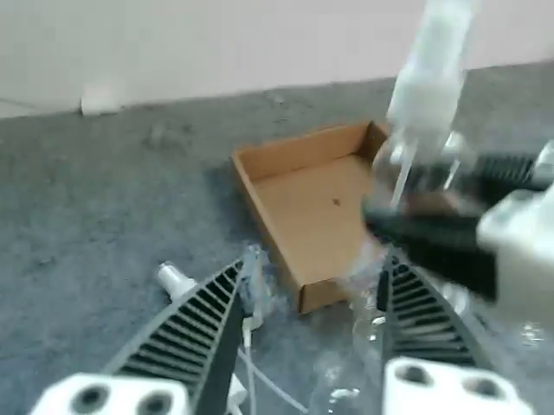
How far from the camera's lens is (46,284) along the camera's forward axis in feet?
1.013

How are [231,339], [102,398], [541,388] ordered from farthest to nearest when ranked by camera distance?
[541,388]
[231,339]
[102,398]

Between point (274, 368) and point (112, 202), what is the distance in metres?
0.214

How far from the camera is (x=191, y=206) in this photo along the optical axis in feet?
1.200

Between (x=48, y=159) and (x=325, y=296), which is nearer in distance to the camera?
(x=325, y=296)

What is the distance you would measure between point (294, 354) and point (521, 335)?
6.51 inches

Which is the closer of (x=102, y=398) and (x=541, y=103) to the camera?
(x=102, y=398)

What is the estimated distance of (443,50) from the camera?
13.1 centimetres

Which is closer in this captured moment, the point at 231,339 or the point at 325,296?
the point at 231,339

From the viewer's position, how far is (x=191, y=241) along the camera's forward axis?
13.32 inches

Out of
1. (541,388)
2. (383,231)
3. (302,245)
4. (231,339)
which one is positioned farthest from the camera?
(302,245)

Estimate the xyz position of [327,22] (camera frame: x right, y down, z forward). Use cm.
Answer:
(6.1, -21.8, 46.5)

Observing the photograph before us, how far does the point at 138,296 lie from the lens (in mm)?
303

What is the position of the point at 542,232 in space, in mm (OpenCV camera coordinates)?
(75, 7, 110)

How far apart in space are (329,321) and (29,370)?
210mm

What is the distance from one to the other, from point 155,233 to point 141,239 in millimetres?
12

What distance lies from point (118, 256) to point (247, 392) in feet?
0.509

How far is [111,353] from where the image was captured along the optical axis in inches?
10.77

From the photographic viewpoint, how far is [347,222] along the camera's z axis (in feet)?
1.154

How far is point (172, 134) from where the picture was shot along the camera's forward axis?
1.436ft

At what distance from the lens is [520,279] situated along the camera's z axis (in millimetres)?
109

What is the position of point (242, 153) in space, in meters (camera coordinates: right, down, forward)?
(-0.031, -0.049, 0.361)

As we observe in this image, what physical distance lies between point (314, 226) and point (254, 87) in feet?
0.771
